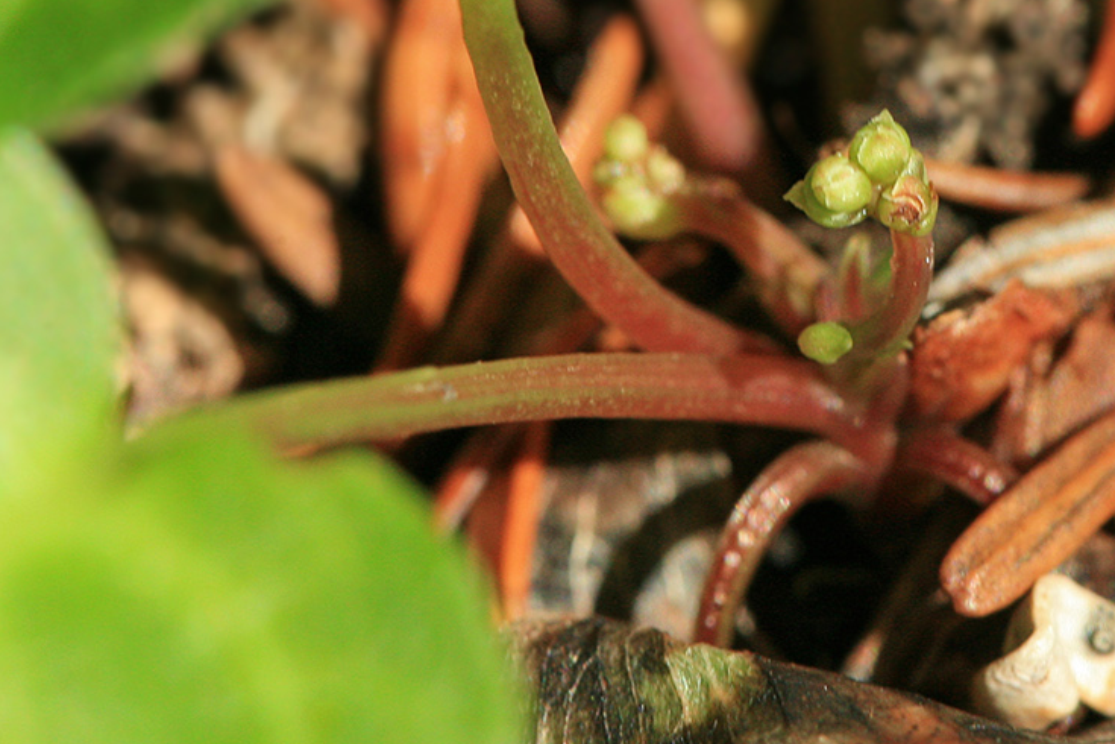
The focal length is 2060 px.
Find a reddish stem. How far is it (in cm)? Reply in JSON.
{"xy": [555, 398], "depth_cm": 5.7}
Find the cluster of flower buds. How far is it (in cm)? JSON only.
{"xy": [870, 182], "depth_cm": 5.4}
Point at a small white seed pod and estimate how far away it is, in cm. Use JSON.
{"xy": [1071, 659], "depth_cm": 5.7}
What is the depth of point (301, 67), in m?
0.080
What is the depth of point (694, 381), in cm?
5.9
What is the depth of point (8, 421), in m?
0.049
